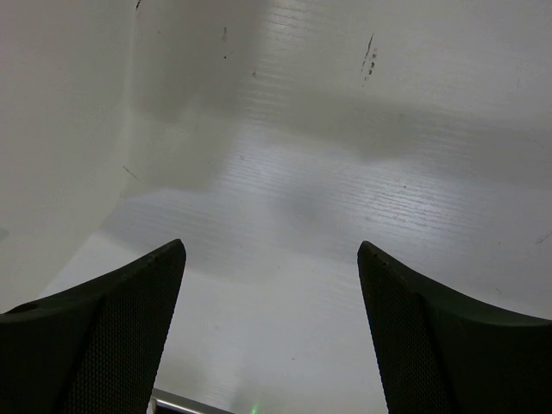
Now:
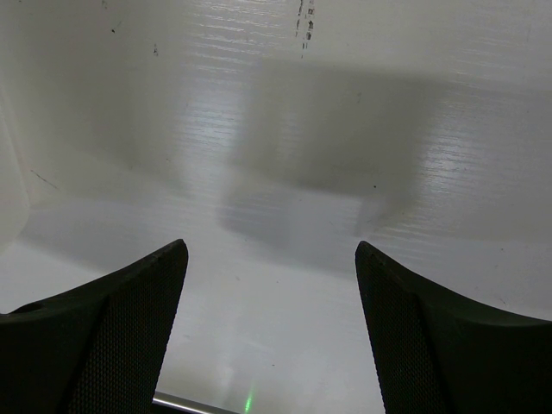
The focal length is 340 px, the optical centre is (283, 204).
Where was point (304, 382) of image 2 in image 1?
[318, 378]
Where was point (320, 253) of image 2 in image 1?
[353, 244]
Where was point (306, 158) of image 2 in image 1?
[354, 162]
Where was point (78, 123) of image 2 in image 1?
[172, 124]
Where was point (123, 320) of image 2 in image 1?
on the gripper
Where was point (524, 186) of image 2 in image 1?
[516, 191]
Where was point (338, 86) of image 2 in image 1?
[386, 109]
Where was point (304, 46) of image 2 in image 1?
[366, 78]
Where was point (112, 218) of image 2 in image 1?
[176, 207]
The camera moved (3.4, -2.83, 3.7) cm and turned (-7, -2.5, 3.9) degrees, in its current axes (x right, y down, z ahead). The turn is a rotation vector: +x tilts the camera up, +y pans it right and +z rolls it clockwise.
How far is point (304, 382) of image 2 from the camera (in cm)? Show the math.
Same point in image 1: (318, 378)
Lens distortion: small
Without the rotation = (318, 378) rotated by (7, 2.5, -3.9) degrees = (341, 326)
Shift in y = 326 - 382 = -56 px
Pixels from centre = 326 - 204 = 122 px
Depth = (focal length * move down - pixels from centre * move ahead) / shift = (340 * (-2.83) - 122 * 3.7) / (-56) = (-962.2 - 451.4) / (-56) = -1413.6 / (-56) = 25.2 cm
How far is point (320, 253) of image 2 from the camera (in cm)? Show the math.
Same point in image 1: (353, 244)
Lens distortion: small
Without the rotation = (353, 244) rotated by (7, 2.5, -3.9) degrees = (369, 197)
Shift in y = 197 - 253 = -56 px
Pixels from centre = 197 - 204 = -7 px
Depth = (focal length * move down - pixels from centre * move ahead) / shift = (340 * (-2.83) - (-7) * 3.7) / (-56) = (-962.2 - (-25.9)) / (-56) = -936.3 / (-56) = 16.7 cm
